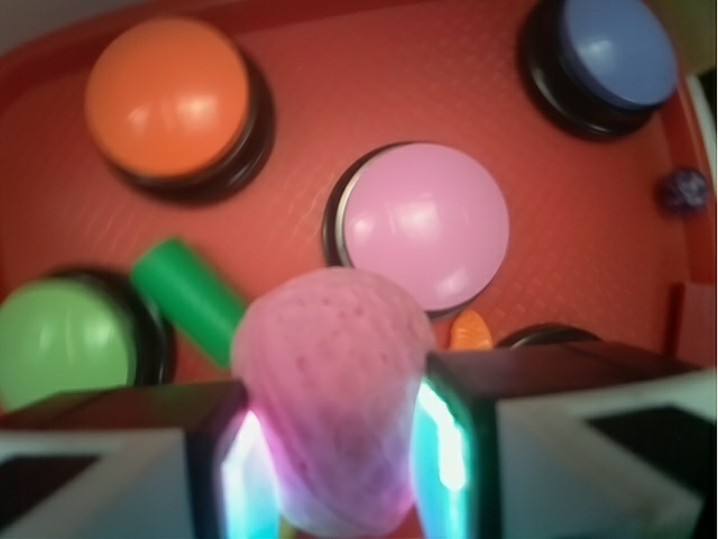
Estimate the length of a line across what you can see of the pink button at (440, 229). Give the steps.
True span: about 7.4 cm
Endpoints: (351, 179), (501, 263)
Span in the image = sqrt((501 - 351)^2 + (263 - 179)^2) = 172 px
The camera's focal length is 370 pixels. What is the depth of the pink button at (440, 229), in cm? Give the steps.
Depth = focal length * true span / span in the image = 370 * 7.4 / 172 = 15.9 cm
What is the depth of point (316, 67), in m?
0.186
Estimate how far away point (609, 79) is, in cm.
16.2
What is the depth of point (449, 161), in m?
0.157
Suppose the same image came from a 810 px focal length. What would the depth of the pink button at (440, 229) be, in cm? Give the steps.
Depth = focal length * true span / span in the image = 810 * 7.4 / 172 = 34.8 cm
